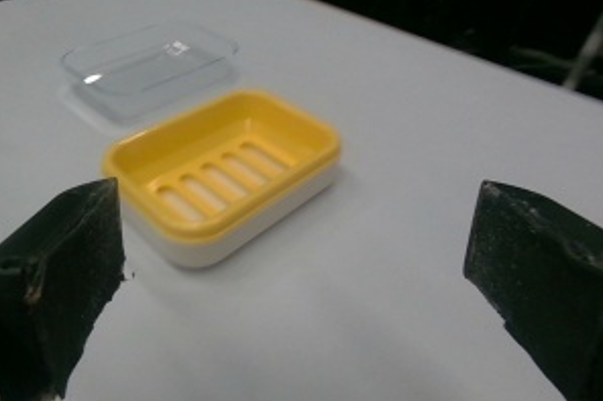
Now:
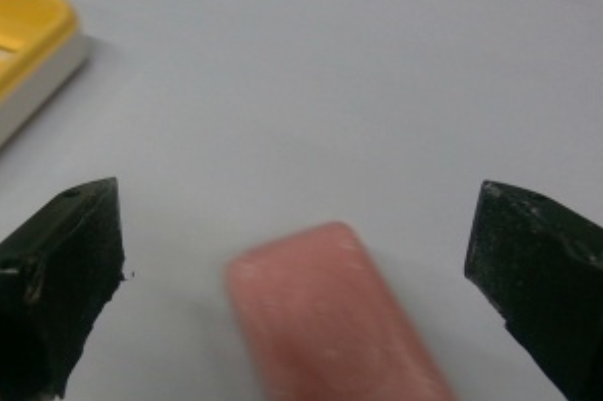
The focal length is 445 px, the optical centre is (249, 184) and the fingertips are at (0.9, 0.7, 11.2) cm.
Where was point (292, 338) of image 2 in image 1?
out of view
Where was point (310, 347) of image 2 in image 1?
out of view
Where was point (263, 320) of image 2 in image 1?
out of view
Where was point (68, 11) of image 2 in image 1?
[337, 143]
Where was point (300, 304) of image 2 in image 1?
out of view
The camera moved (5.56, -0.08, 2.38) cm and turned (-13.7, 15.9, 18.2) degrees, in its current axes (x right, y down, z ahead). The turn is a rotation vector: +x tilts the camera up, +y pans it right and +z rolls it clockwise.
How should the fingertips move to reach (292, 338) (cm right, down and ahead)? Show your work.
In image 1: out of view, so can't triangulate
Depth ≈ 14.4 cm
Right of the camera = (x - centre x) · depth / focal length = (292 - 249) · 14.4 / 445 = 1.4 cm
Down from the camera = (y - centre y) · depth / focal length = (338 - 184) · 14.4 / 445 = 5.0 cm
Offset = (right, down, depth) - fingertips = (1.4, 5.0, 14.4) - (0.9, 0.7, 11.2) = (0.5, 4.3, 3.2) cm
Would closing now pinch that exact spot? no
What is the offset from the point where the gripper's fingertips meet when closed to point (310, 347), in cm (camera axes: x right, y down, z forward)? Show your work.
In image 1: out of view, so can't triangulate
Depth ≈ 14.2 cm
Right of the camera = (x - centre x) · depth / focal length = (310 - 249) · 14.2 / 445 = 1.9 cm
Down from the camera = (y - centre y) · depth / focal length = (347 - 184) · 14.2 / 445 = 5.2 cm
Offset = (right, down, depth) - fingertips = (1.9, 5.2, 14.2) - (0.9, 0.7, 11.2) = (1.0, 4.5, 3.0) cm
Would closing now pinch that exact spot? no
